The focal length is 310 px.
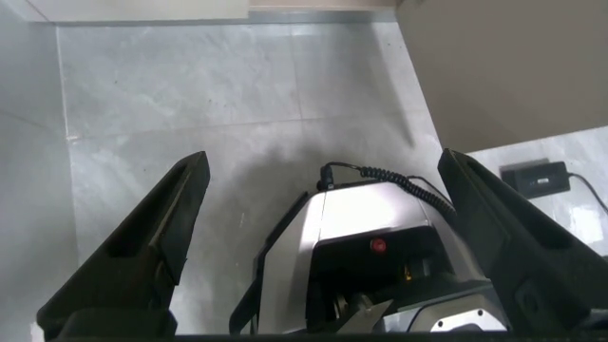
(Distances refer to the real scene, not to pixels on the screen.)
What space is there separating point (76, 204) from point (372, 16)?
85.9cm

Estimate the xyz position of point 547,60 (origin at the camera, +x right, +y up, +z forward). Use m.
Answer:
(0.389, 0.181, 0.487)

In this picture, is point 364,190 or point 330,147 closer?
point 364,190

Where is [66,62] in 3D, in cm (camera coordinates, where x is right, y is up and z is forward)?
(-54.1, 25.8, 70.7)

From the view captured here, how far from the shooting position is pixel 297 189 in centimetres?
81.7

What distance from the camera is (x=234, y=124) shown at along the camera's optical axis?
795 millimetres

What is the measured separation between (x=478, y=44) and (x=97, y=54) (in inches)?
32.75

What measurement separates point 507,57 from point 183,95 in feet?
2.288

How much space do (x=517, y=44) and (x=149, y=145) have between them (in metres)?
0.782

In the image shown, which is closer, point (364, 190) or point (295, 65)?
point (364, 190)

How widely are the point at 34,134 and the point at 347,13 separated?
73.5cm

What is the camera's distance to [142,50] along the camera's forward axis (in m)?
0.752

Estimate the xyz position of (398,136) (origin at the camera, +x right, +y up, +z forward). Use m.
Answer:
(0.277, 0.110, 0.894)

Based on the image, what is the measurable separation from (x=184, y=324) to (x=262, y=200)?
1.123 feet

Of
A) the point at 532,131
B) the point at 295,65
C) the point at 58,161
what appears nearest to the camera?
the point at 532,131

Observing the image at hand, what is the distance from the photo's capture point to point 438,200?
2.046 feet

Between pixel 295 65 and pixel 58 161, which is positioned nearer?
pixel 58 161

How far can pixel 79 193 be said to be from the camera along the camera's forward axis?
27.50 inches

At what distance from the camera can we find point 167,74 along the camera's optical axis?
766 millimetres

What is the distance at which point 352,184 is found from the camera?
586mm

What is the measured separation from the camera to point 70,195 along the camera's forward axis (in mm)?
698

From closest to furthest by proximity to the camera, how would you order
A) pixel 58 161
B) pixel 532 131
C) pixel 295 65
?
pixel 532 131 < pixel 58 161 < pixel 295 65

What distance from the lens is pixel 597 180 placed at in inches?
41.52
